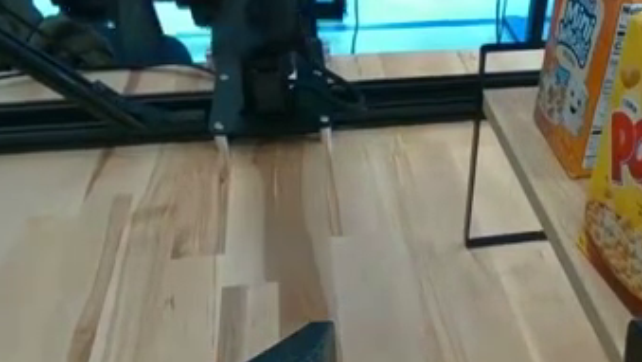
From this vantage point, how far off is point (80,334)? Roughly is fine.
Close to 0.48 metres.
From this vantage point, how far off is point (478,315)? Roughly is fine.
Close to 0.46 metres.
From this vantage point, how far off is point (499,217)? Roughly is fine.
Close to 0.55 metres.
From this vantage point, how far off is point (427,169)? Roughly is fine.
Close to 0.62 metres.
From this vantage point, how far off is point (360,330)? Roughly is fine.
Close to 0.45 metres.
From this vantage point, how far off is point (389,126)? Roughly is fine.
Close to 0.69 metres.
